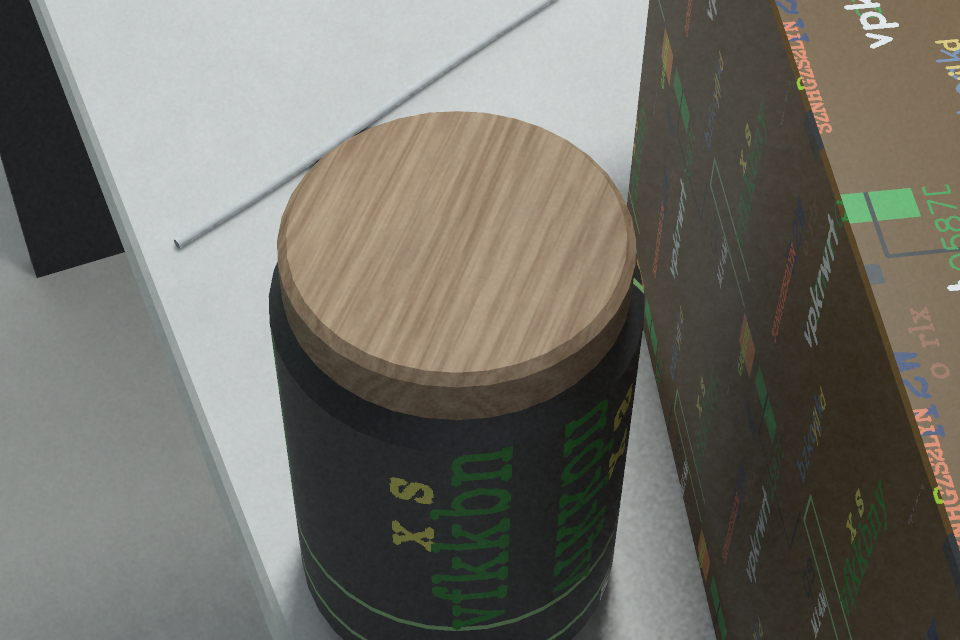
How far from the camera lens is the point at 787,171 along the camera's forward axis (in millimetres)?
343

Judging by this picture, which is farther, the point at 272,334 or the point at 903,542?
the point at 272,334

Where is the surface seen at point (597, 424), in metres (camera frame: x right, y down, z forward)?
(0.024, 0.021, 0.376)

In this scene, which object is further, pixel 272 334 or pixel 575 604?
pixel 575 604

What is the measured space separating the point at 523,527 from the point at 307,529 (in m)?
0.060

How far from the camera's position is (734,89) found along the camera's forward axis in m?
0.378

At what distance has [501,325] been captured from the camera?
1.168 feet

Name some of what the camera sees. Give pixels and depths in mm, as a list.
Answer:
- jar [456, 378]: 349 mm

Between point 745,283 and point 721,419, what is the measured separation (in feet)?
0.158

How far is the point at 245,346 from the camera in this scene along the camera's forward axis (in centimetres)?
50.9

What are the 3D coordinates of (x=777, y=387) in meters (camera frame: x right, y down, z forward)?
(0.060, 0.014, 0.367)

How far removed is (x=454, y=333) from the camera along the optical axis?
0.355 meters

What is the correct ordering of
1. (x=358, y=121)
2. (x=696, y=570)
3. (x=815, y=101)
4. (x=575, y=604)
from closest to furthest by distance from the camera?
(x=815, y=101) < (x=575, y=604) < (x=696, y=570) < (x=358, y=121)

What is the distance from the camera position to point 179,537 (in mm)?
1252

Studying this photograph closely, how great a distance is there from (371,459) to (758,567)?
0.300ft

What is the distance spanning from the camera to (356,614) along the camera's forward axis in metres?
0.430

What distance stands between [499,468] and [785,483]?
0.189 ft

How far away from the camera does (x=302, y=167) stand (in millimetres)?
547
